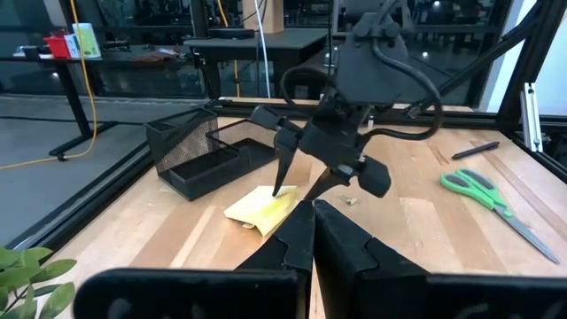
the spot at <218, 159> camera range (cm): 49
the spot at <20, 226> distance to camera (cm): 163
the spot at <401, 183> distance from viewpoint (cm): 47
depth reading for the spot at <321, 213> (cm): 9
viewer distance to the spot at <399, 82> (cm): 25
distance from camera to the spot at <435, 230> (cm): 38
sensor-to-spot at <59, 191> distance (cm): 193
